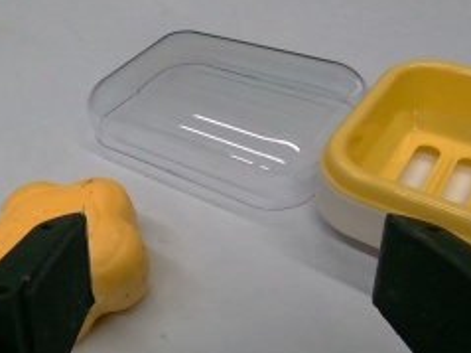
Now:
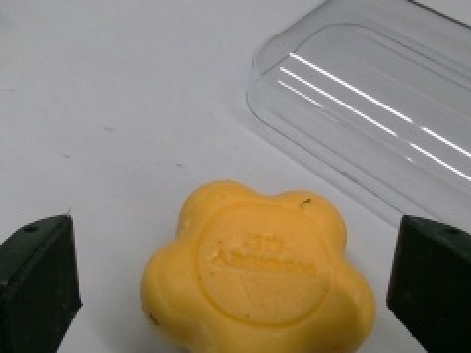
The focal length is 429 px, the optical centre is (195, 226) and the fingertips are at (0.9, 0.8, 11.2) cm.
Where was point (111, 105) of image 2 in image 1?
out of view
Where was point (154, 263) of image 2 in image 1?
out of view
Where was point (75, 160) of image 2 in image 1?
out of view
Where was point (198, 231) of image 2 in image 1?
[2, 217]
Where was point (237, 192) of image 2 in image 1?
[38, 186]
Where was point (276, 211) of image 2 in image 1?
[64, 193]
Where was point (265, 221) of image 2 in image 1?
[53, 201]
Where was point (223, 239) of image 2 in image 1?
[19, 218]
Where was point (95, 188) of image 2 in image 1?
out of view
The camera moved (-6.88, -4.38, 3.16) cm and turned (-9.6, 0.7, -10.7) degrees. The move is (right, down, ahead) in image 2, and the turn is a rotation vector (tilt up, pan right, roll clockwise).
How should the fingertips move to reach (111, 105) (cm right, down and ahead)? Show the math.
Same point in image 1: out of view, so can't triangulate
Estimated depth: about 19.3 cm
Right of the camera = (x - centre x) * depth / focal length = (111 - 195) * 19.3 / 429 = -3.8 cm
Down from the camera = (y - centre y) * depth / focal length = (105 - 226) * 19.3 / 429 = -5.4 cm
From the fingertips = (right, down, depth) - fingertips = (-3.8, -5.4, 19.3) - (0.9, 0.8, 11.2) = (-4.7, -6.2, 8.1) cm
Would the fingertips close on that exact spot? no
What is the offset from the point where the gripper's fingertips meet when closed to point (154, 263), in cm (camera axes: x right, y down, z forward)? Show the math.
Same point in image 1: out of view, so can't triangulate
Estimated depth: about 11.8 cm
Right of the camera = (x - centre x) * depth / focal length = (154 - 195) * 11.8 / 429 = -1.1 cm
Down from the camera = (y - centre y) * depth / focal length = (263 - 226) * 11.8 / 429 = 1.0 cm
From the fingertips = (right, down, depth) - fingertips = (-1.1, 1.0, 11.8) - (0.9, 0.8, 11.2) = (-2.0, 0.2, 0.6) cm
Would the fingertips close on that exact spot? maybe
